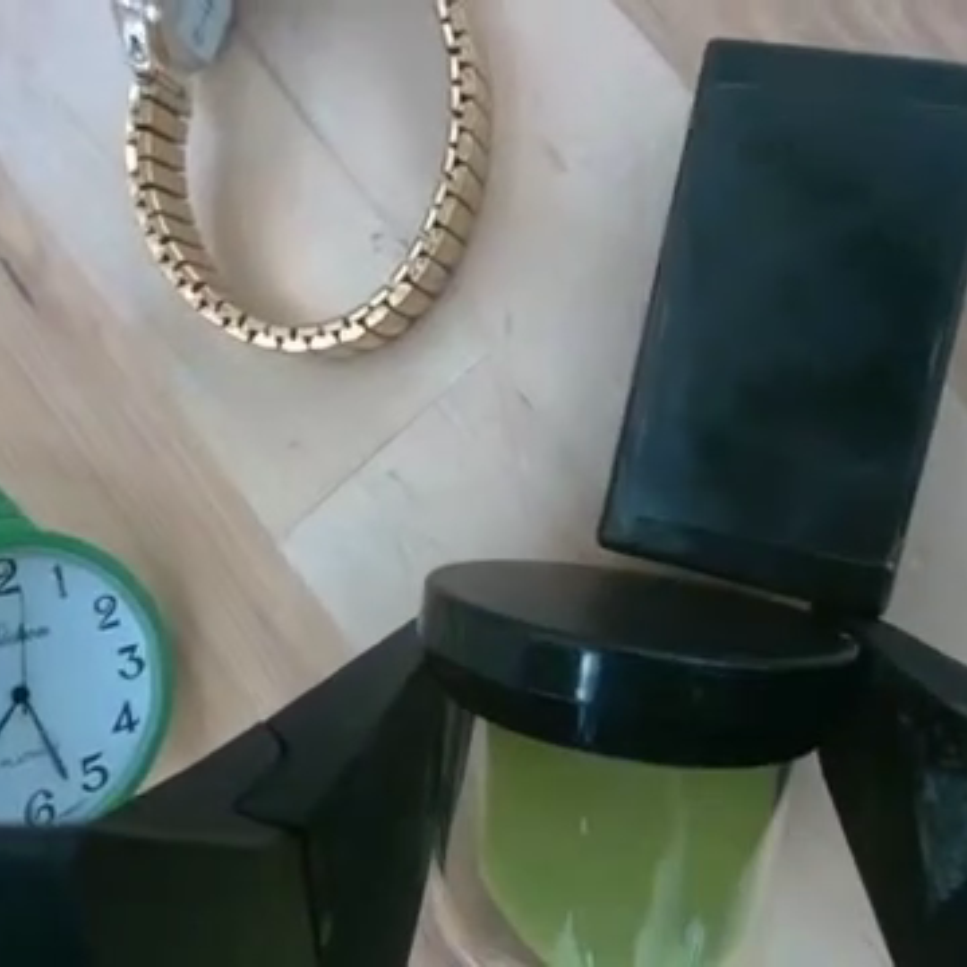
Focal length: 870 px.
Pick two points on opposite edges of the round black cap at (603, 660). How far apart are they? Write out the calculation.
Real size: about 4.2 cm
Endpoints: (421, 632), (843, 698)
Apparent size = sqrt((843 - 421)^2 + (698 - 632)^2) = 427 px
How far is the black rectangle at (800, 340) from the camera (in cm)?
9.8
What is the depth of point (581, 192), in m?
0.121
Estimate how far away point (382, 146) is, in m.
0.127
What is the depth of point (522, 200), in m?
0.123
